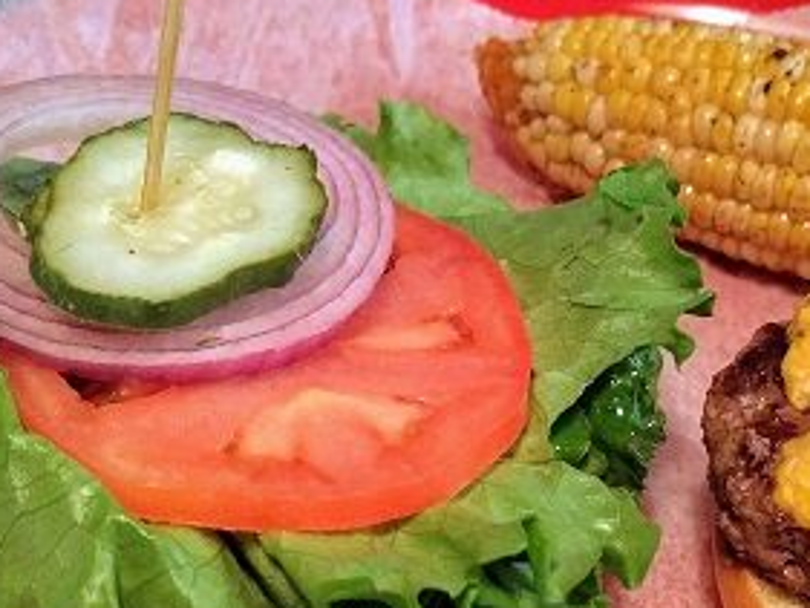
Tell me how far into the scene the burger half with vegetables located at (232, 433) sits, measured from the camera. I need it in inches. 14.0
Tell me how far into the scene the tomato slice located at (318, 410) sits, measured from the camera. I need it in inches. 14.2
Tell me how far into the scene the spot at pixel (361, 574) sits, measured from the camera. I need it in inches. 13.3
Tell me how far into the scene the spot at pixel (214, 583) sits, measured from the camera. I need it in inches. 13.5
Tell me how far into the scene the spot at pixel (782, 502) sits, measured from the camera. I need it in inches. 14.7
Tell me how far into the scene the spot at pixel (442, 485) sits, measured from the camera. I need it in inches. 13.9
